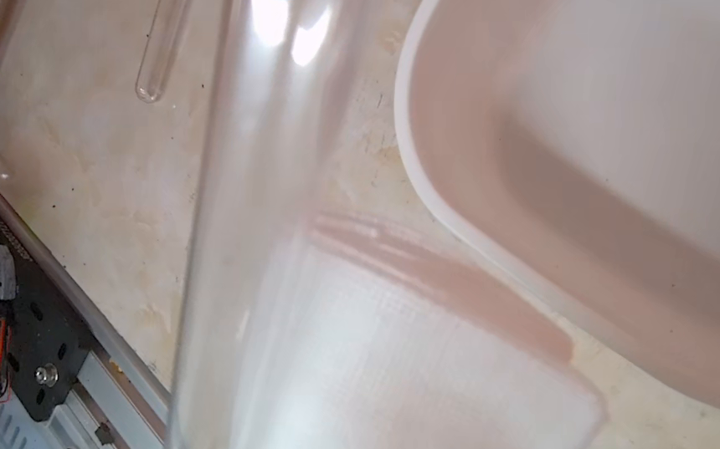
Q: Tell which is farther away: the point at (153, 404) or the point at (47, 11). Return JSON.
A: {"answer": "point at (47, 11)"}
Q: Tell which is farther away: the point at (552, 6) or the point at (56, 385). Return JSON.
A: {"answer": "point at (56, 385)"}
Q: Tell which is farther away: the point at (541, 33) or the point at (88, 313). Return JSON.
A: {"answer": "point at (88, 313)"}
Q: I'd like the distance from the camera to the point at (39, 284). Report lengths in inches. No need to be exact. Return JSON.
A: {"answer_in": 14}
